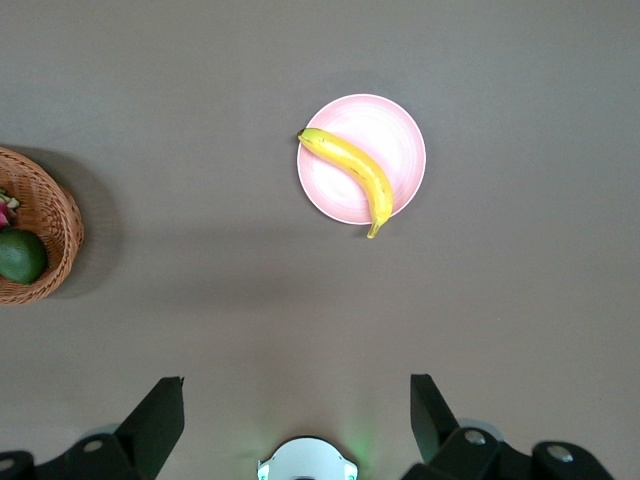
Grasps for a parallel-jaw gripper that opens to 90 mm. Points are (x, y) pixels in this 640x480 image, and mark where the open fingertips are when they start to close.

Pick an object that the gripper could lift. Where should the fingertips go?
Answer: [[344, 179], [378, 154]]

